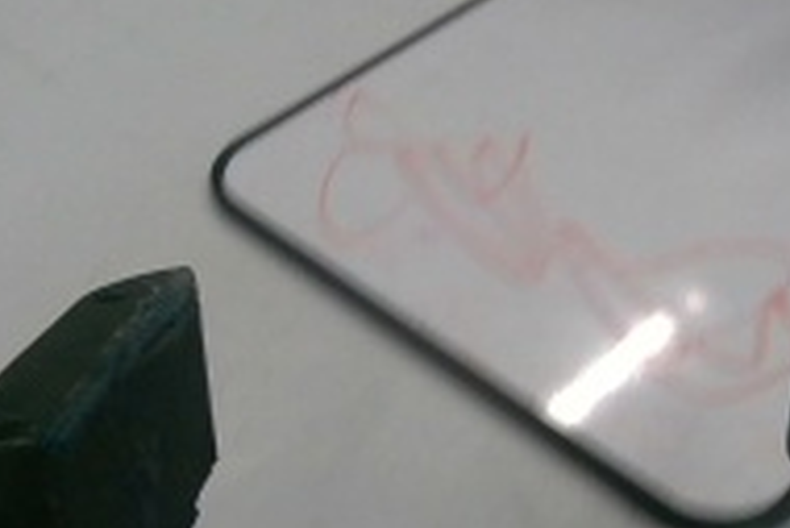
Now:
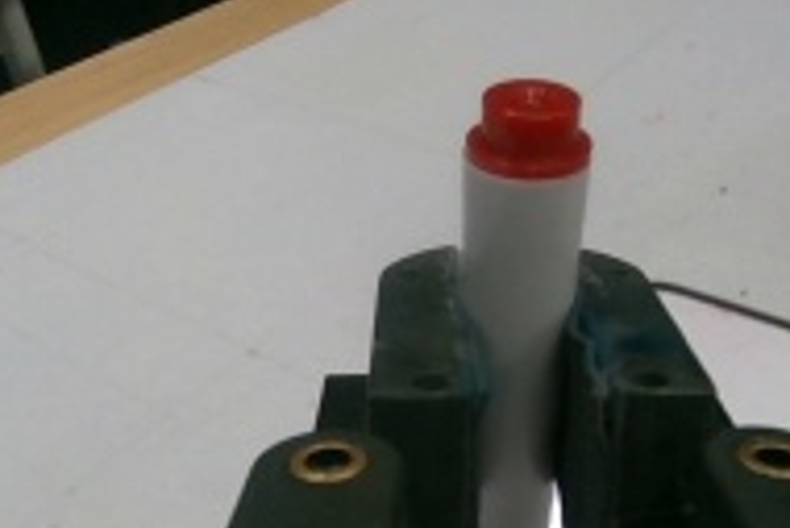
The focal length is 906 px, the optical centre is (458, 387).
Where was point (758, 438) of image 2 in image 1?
on the gripper
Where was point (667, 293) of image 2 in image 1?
out of view
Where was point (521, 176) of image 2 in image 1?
out of view
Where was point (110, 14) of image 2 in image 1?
out of view
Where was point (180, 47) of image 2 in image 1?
out of view
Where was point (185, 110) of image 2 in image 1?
out of view
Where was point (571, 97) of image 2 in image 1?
out of view
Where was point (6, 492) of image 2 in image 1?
out of view
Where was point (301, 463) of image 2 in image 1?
on the gripper
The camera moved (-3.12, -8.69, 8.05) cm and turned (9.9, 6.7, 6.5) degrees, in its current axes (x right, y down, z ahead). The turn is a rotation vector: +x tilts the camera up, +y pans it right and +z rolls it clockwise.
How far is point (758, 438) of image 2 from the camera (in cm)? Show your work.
Same point in image 1: it moves with the camera, so can't triangulate
Depth by eye ~ 8.0 cm
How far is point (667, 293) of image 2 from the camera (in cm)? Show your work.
Same point in image 1: out of view, so can't triangulate
Depth by eye ~ 25.4 cm
